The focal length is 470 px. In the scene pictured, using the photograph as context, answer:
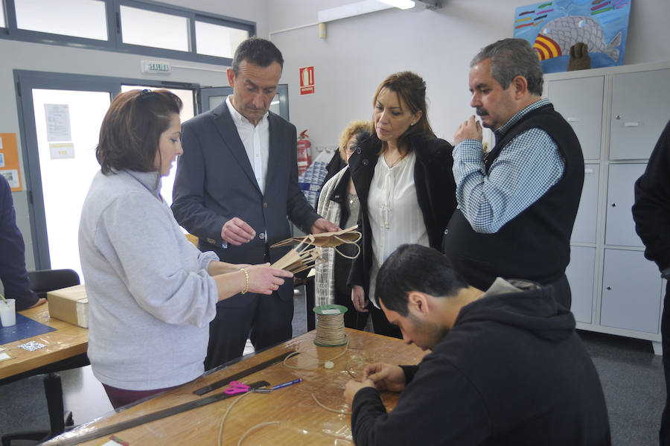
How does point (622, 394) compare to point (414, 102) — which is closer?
point (414, 102)

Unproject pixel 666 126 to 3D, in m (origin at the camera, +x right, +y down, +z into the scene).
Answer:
(1.28, -0.37, 1.83)

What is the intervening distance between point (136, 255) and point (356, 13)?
5.12m

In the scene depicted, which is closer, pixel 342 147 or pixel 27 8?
pixel 342 147

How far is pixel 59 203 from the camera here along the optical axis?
4871 millimetres

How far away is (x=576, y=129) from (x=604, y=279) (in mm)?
1255

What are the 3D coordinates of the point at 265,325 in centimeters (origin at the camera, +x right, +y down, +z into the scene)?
(-29, 43, 200)

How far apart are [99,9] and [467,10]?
12.4ft

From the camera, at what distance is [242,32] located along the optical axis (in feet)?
21.2

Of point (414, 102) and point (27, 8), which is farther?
point (27, 8)

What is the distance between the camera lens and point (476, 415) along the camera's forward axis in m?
0.90

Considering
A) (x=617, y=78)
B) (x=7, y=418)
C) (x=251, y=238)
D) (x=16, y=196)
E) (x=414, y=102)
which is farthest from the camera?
(x=16, y=196)

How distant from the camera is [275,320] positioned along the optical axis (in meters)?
2.02

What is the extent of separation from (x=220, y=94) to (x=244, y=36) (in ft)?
4.27

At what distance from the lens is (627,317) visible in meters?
3.83

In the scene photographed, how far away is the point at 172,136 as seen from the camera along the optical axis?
55.6 inches

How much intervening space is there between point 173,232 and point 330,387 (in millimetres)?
664

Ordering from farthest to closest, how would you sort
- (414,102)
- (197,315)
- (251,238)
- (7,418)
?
(7,418)
(414,102)
(251,238)
(197,315)

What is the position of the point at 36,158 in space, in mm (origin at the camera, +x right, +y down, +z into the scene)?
(-2862, -620, 4535)

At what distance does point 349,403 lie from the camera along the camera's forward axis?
1302 millimetres

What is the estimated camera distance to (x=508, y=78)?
5.43 feet

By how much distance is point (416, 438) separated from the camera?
37.2 inches

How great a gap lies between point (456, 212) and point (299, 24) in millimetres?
5275
